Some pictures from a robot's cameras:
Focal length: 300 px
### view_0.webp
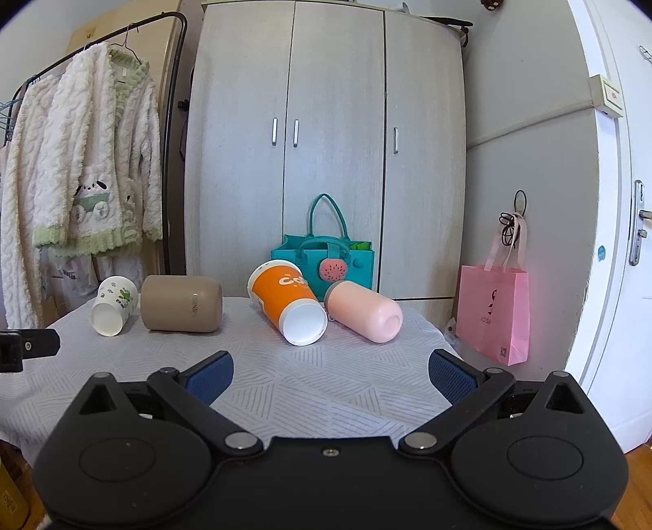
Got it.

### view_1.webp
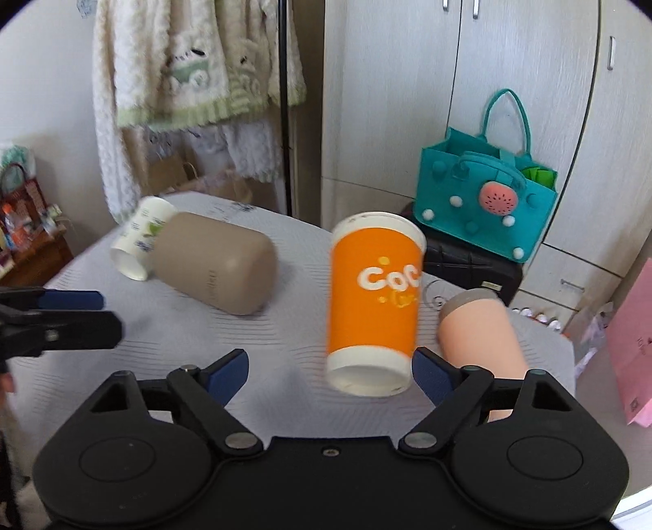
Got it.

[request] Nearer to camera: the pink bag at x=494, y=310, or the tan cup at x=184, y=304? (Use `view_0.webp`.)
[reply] The tan cup.
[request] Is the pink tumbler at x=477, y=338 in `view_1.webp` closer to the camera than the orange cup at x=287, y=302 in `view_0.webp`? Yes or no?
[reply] Yes.
